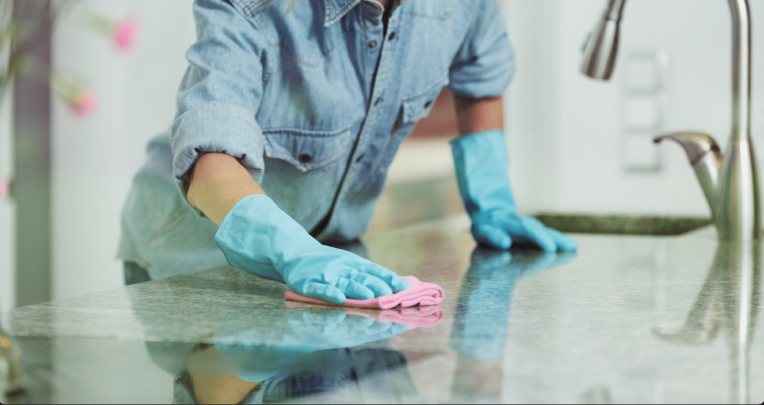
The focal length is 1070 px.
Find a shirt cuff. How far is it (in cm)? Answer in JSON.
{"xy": [216, 139], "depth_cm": 136.1}
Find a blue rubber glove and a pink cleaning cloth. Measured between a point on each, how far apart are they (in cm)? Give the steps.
Blue rubber glove: pixel (297, 255), depth: about 127.7 cm
Pink cleaning cloth: pixel (391, 314), depth: about 117.7 cm
Gap in the image plane: about 12.6 cm
Depth gap = 127.7 - 117.7 = 10.0 cm
Straight-line distance = sqrt(gap in the image plane^2 + depth gap^2) = sqrt(12.6^2 + 10.0^2) = 16.1 cm
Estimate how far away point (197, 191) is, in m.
1.385
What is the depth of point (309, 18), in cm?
157.5
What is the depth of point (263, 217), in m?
1.320
